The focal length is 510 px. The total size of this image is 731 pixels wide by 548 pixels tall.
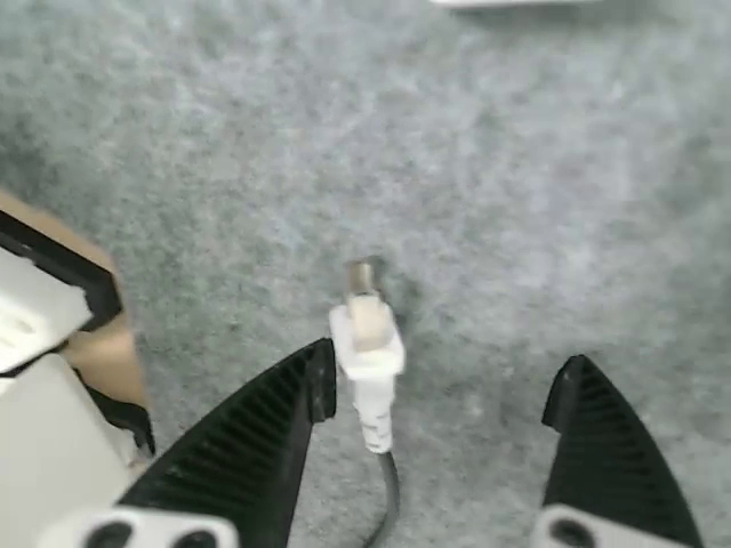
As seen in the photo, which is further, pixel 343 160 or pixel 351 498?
pixel 351 498

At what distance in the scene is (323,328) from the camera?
5.36 inches

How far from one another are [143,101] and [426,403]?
10.3 centimetres

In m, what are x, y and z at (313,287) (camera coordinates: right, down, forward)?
(-0.016, 0.003, 0.130)

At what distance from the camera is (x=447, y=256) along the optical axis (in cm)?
11.8

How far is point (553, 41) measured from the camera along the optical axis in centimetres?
9.3

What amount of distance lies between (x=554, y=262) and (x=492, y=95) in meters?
0.04

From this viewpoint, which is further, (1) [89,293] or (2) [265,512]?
(1) [89,293]

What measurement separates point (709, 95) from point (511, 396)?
80 millimetres

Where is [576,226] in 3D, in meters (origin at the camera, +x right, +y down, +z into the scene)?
(0.042, -0.010, 0.109)

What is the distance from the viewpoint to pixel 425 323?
129 mm

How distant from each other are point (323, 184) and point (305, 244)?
1.7 centimetres

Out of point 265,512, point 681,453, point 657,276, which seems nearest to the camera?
point 265,512

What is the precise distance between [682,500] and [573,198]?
57 millimetres

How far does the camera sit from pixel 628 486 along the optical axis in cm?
8.4

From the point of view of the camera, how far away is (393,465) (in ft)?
0.51

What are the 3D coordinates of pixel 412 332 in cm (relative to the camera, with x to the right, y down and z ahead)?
(0.9, 1.5, 13.1)

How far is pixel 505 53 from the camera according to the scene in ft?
0.31

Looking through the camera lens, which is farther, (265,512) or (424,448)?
(424,448)

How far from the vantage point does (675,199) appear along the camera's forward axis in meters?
0.10

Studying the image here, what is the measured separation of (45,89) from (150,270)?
0.05 m

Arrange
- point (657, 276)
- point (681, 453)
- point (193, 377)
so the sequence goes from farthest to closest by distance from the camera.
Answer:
point (193, 377) > point (681, 453) > point (657, 276)

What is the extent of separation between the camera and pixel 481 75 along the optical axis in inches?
3.86
